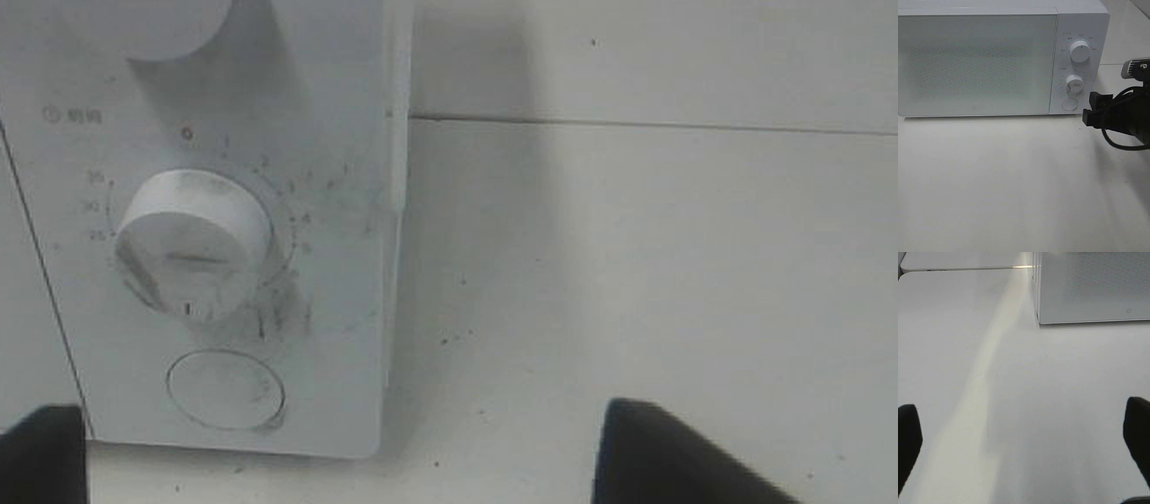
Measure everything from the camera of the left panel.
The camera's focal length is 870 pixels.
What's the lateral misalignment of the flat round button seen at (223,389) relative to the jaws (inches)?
left 1.3 in

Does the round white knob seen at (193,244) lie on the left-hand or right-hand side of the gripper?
left

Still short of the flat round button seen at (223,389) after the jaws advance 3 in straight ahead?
yes

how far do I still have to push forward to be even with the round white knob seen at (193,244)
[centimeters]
approx. 9.3 cm

